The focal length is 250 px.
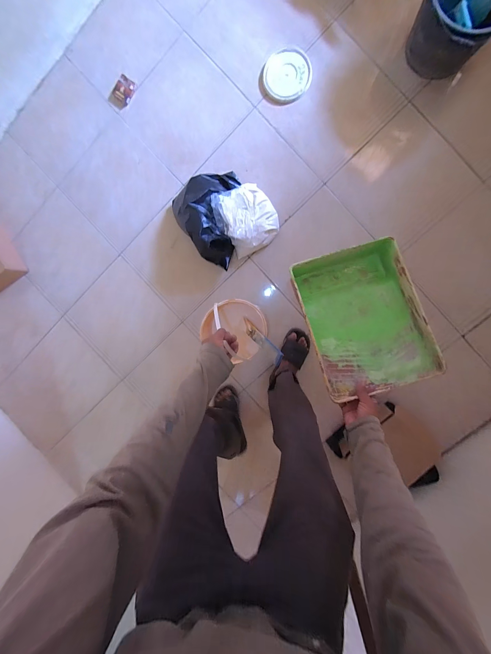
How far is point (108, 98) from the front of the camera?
105.9cm

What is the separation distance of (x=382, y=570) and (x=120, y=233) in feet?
4.25

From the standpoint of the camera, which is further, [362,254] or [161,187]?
[161,187]

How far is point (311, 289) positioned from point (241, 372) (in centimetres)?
55.8

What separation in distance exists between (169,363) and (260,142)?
0.99 metres

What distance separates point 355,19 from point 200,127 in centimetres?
69.8

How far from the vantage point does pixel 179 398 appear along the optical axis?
0.41 meters

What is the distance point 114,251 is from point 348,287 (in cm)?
99.1

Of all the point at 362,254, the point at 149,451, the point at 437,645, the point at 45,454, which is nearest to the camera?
the point at 437,645

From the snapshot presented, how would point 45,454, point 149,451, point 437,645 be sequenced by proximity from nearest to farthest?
point 437,645 < point 149,451 < point 45,454

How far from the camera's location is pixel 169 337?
3.731 feet

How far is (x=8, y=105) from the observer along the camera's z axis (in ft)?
3.56

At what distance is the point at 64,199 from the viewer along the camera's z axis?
3.737 ft

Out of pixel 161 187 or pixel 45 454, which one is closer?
pixel 161 187

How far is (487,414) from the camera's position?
102.3 centimetres

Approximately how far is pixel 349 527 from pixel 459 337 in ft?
2.95

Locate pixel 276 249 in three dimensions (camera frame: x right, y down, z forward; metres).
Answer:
(0.128, -0.325, 1.050)

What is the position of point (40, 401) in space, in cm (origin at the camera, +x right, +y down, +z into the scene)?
(-104.9, 38.0, 128.4)

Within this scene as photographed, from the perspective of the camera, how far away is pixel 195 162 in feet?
3.41

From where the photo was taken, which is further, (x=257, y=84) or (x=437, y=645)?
(x=257, y=84)

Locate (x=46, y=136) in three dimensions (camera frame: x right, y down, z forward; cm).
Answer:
(-90.0, -86.4, 113.5)

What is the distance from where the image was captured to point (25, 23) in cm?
93.3

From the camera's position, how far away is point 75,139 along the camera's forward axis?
3.665 feet
